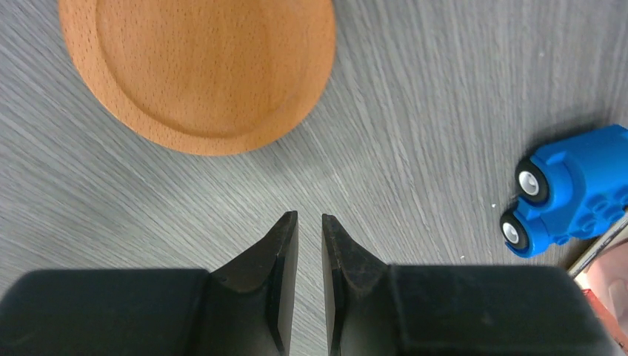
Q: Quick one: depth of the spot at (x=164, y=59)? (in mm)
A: Close to 111 millimeters.
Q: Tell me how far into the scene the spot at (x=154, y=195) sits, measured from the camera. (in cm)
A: Looks like 15.3 centimeters.
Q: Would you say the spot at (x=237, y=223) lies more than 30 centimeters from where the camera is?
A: No.
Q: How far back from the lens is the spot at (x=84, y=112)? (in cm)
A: The depth is 12.2 centimeters.
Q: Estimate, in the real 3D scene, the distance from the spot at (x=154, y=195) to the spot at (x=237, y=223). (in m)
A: Roughly 0.045 meters.
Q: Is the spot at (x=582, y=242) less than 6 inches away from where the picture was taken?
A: No.
